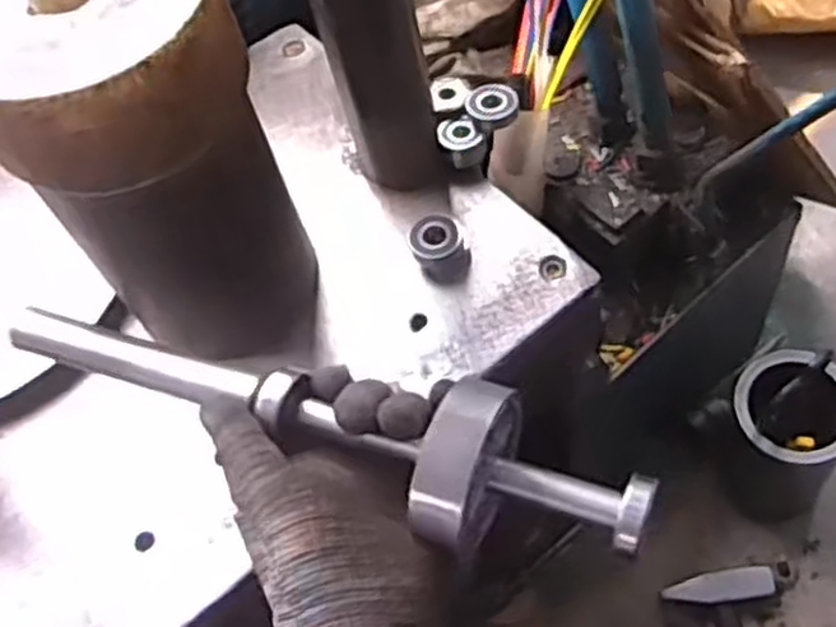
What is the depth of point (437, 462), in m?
0.419
